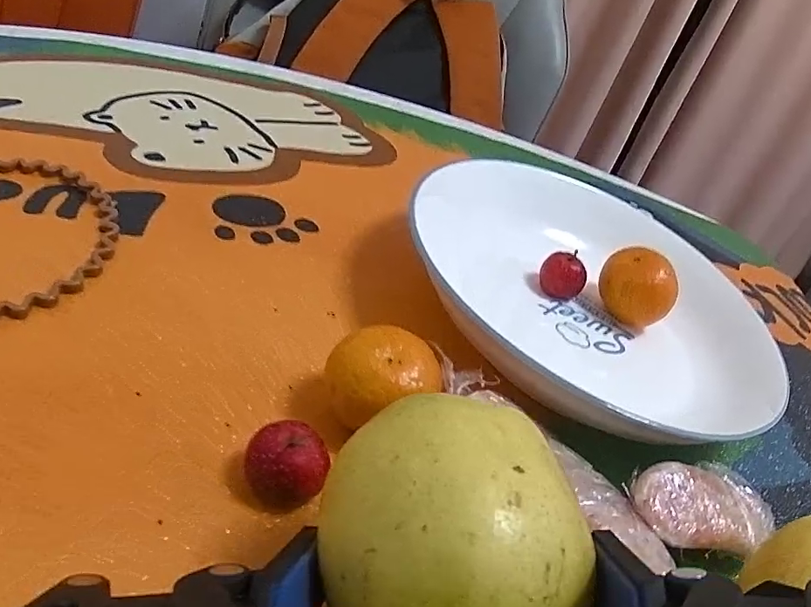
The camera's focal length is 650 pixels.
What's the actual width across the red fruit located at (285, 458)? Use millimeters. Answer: About 26 mm.
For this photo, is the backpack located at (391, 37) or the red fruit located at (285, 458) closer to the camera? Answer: The red fruit.
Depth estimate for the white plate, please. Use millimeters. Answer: About 327 mm.
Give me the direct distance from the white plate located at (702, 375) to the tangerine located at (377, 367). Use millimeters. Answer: About 195 mm.
